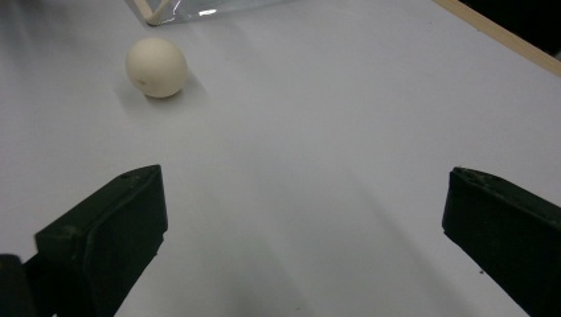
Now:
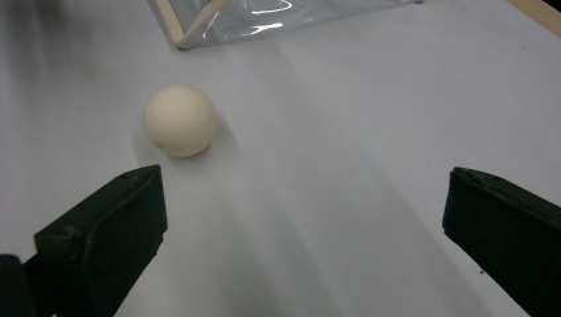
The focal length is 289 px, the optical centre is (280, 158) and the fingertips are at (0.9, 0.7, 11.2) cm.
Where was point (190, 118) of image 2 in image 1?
[166, 59]
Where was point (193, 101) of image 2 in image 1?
[169, 49]
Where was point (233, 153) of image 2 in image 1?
[203, 99]
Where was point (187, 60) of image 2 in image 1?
[157, 33]
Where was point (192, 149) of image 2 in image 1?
[168, 87]
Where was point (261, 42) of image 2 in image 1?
[220, 21]
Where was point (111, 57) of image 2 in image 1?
[89, 31]
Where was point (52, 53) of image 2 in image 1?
[34, 30]
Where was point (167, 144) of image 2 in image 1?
[148, 80]
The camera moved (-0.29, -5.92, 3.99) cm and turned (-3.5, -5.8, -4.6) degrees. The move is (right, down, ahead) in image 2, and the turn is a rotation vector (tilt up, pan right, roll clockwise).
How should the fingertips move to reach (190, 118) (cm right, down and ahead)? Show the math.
Match in image 1: (166, 59)
Lens distortion: small
With the camera's turn undone = (166, 59) rotated by (3.5, 5.8, 4.6) degrees = (205, 35)
Disparity in y = 35 - 118 = -83 px
Pixels from centre = 35 - 158 = -123 px
Depth = (focal length * move down - pixels from centre * move ahead) / disparity = (289 * (-5.92) - (-123) * 3.99) / (-83) = (-1710.88 - (-490.77)) / (-83) = -1220.11 / (-83) = 14.7 cm
Right of the camera = (x - centre x) * depth / focal length = (190 - 280) * 14.7 / 289 = -4.6 cm
Down from the camera = (y - centre y) * depth / focal length = (118 - 158) * 14.7 / 289 = -2.0 cm
Offset = (right, down, depth) - fingertips = (-4.6, -2.0, 14.7) - (0.9, 0.7, 11.2) = (-5.5, -2.7, 3.5) cm
Between the fingers? no
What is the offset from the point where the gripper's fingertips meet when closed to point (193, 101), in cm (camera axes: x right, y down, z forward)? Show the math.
Match in image 1: (169, 49)
Lens distortion: small
With the camera's turn undone = (169, 49) rotated by (3.5, 5.8, 4.6) degrees = (209, 25)
Disparity in y = 25 - 101 = -76 px
Pixels from centre = 25 - 158 = -133 px
Depth = (focal length * move down - pixels from centre * move ahead) / disparity = (289 * (-5.92) - (-133) * 3.99) / (-76) = (-1710.88 - (-530.67)) / (-76) = -1180.21 / (-76) = 15.5 cm
Right of the camera = (x - centre x) * depth / focal length = (193 - 280) * 15.5 / 289 = -4.7 cm
Down from the camera = (y - centre y) * depth / focal length = (101 - 158) * 15.5 / 289 = -3.1 cm
Offset = (right, down, depth) - fingertips = (-4.7, -3.1, 15.5) - (0.9, 0.7, 11.2) = (-5.6, -3.8, 4.3) cm
Between the fingers? no
